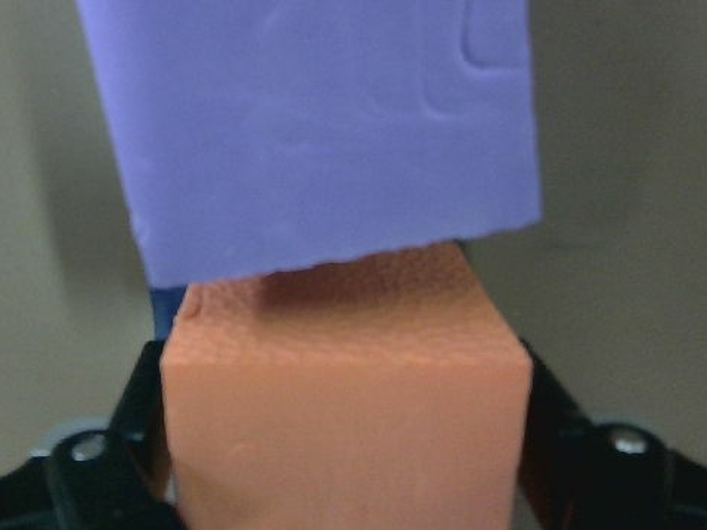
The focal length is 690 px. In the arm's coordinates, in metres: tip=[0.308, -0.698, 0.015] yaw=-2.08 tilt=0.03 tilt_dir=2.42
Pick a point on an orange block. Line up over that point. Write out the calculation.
Orange block: pixel (341, 439)
Going straight down, the gripper lands at: (336, 366)
Error right in the image ~ -0.002 m
Error up in the image ~ 0.012 m (measured parallel to the ground, though from here the point appears below the landing spot)
Image right, in the arm's axes = (cos(yaw), sin(yaw)) = (cos(-2.08), sin(-2.08)) = (-0.487, -0.873)
Image up, in the arm's axes = (-sin(yaw), cos(yaw)) = (0.873, -0.487)
Move = error right * image right + error up * image up = -0.002 * (-0.487, -0.873) + 0.012 * (0.873, -0.487) = (0.011, -0.004) m
Goal = tip + move = (0.308, -0.698) + (0.011, -0.004) = (0.319, -0.702) m
Distance to move = sqrt(0.011**2 + (-0.004)**2) = 0.012 m
Lined up before the move (within 0.02 m)? 0.012 < 0.02, so yes
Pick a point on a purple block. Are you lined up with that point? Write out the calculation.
Purple block: pixel (297, 68)
Going straight down, the gripper lands at: (336, 366)
Error right in the image ~ -0.008 m
Error up in the image ~ 0.070 m
Image right, in the arm's axes = (cos(yaw), sin(yaw)) = (cos(-2.08), sin(-2.08)) = (-0.487, -0.873)
Image up, in the arm's axes = (-sin(yaw), cos(yaw)) = (0.873, -0.487)
Move = error right * image right + error up * image up = -0.008 * (-0.487, -0.873) + 0.070 * (0.873, -0.487) = (0.065, -0.027) m
Goal = tip + move = (0.308, -0.698) + (0.065, -0.027) = (0.373, -0.725) m
Distance to move = sqrt(0.065**2 + (-0.027)**2) = 0.070 m
Lined up (within 0.02 m)? 0.070 >= 0.02, so no
